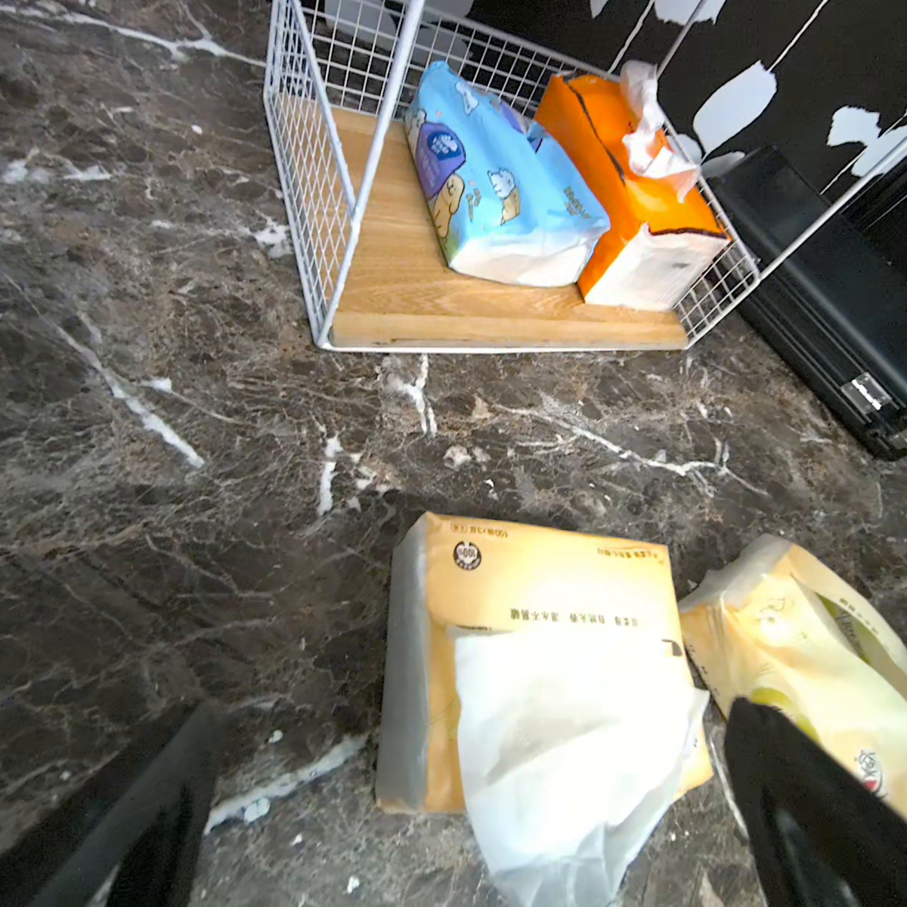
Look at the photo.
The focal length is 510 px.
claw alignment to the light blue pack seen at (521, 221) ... 2.5 centimeters right and 5.9 centimeters up
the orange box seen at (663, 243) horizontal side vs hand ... right
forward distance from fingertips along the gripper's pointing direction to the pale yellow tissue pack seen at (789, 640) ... 11.5 centimeters
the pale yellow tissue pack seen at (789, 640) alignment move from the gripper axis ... 14.9 centimeters right and 10.3 centimeters down
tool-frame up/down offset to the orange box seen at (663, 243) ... 4.5 centimeters up
